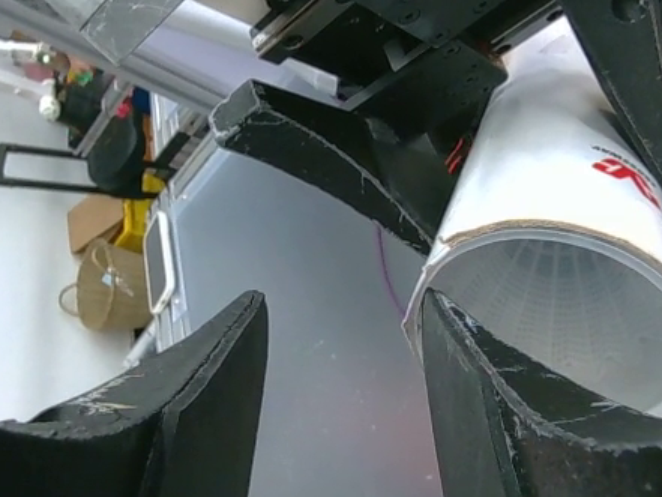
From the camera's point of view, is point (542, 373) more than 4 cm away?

yes

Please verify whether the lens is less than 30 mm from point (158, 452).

no

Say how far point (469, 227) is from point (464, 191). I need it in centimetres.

2.4 cm

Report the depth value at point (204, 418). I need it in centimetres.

8.8 cm

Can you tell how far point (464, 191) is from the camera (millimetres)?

153 mm

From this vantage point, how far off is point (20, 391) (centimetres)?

245.1 cm

